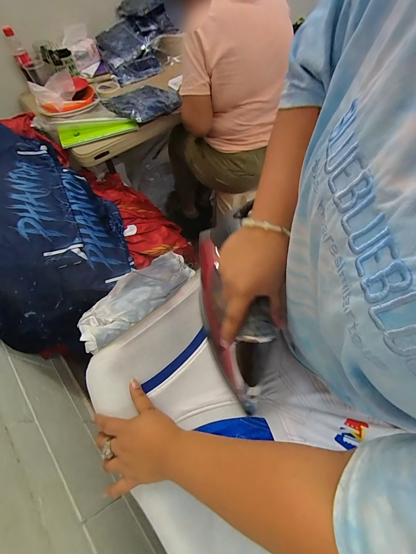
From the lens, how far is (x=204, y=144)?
0.839 metres

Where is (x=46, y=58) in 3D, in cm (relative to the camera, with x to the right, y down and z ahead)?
(-61.0, -82.6, 94.5)

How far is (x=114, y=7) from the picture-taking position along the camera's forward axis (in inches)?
48.66

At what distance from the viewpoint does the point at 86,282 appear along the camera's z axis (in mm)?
647

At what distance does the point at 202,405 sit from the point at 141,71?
4.208 ft

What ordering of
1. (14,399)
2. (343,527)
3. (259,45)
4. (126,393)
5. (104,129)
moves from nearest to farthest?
(343,527) < (126,393) < (14,399) < (259,45) < (104,129)

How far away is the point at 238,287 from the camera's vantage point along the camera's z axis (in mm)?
296

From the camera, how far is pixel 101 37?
1059 mm

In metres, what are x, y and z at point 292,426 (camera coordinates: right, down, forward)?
(0.122, 0.214, 0.359)

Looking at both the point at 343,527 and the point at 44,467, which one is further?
the point at 44,467

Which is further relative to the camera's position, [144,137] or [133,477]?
[144,137]

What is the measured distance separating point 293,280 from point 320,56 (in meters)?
0.226

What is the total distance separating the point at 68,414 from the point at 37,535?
347 mm

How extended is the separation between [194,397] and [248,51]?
859mm

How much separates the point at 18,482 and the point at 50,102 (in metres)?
1.099

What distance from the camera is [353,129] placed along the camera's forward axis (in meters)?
0.160

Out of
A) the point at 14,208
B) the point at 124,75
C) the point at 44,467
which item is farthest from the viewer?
the point at 124,75

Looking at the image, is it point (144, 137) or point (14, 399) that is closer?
point (14, 399)

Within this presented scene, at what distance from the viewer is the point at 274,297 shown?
309 millimetres

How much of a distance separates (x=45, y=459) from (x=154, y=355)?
308mm

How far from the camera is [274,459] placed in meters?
0.223

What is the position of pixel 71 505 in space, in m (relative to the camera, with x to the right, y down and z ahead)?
(-0.250, 0.418, 0.457)

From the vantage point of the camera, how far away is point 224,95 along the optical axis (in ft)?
2.390
